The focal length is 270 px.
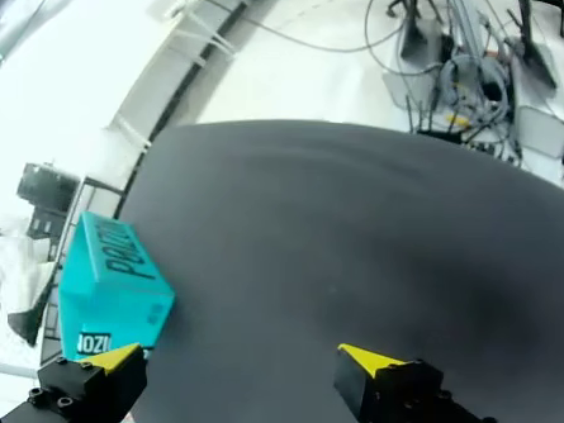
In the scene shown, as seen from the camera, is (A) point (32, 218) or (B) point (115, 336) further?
(A) point (32, 218)

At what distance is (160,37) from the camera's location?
2155mm

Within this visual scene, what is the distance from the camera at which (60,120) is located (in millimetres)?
1954

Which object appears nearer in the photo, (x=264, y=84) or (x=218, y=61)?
(x=264, y=84)

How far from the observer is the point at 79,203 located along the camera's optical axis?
232.3 centimetres

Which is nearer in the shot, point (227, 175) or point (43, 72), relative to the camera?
point (227, 175)

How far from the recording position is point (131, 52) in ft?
7.511

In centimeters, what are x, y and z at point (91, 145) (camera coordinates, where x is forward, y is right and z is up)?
(228.6, -197.9, 79.8)

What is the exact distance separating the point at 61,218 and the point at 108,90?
1462 millimetres

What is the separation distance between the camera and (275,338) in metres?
0.305

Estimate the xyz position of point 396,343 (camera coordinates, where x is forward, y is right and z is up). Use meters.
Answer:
(0.226, 0.118, -0.125)

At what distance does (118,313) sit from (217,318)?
178 mm

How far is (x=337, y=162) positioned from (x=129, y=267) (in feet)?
1.351

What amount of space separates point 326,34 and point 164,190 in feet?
6.219

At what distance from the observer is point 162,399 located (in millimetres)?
375

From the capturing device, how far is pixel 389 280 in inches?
10.10

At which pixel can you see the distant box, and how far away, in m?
[108, 299], 0.347 m

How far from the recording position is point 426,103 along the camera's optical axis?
87.8cm
